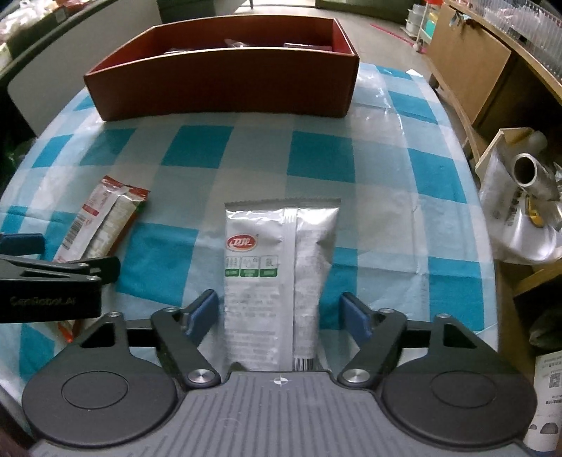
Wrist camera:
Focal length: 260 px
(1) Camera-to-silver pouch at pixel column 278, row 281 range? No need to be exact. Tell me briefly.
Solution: That's 124 mm.
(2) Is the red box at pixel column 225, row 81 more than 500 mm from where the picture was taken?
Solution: No.
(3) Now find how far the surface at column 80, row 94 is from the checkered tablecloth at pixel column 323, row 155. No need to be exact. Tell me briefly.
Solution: It's about 412 mm.
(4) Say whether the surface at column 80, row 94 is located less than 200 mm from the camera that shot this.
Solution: No.
